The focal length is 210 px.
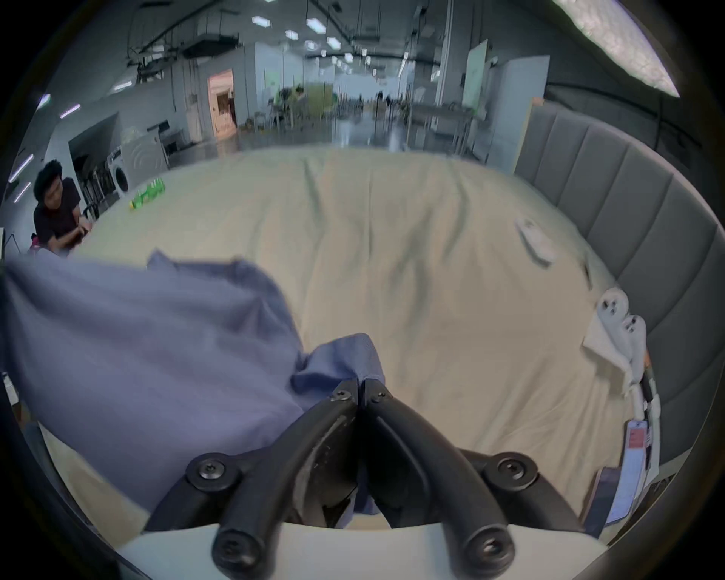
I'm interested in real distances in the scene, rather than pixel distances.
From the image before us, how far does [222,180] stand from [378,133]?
14.171 feet

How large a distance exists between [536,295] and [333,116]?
6.87 metres

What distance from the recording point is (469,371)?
0.600 feet

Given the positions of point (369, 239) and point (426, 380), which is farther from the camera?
point (369, 239)

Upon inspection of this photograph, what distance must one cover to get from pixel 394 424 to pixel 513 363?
19.3 cm

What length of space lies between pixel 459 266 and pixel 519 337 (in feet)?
0.41

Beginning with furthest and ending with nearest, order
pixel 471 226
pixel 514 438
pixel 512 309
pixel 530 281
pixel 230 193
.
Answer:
pixel 230 193 > pixel 471 226 > pixel 530 281 > pixel 512 309 > pixel 514 438

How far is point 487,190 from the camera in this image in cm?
49.9

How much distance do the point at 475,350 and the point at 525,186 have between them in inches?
30.85

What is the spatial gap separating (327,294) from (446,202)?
1.085 ft

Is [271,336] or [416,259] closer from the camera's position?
[271,336]

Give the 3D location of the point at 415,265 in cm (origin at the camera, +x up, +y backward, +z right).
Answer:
(3.3, -27.2, 6.8)

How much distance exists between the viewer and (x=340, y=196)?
1.283 ft

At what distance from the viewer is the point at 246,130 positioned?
4574 mm

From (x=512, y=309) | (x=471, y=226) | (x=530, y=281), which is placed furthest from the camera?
(x=471, y=226)

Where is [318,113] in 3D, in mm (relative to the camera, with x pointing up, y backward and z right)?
(5026, -4643, -1258)

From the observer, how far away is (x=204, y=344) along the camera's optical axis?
0.543 ft

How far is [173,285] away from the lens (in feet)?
0.68

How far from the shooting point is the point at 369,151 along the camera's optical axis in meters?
0.66

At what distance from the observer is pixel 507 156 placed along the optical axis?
1.93 metres

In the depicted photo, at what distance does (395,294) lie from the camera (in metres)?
0.24

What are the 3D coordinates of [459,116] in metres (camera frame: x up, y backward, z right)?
(2.354, -2.078, 1.311)
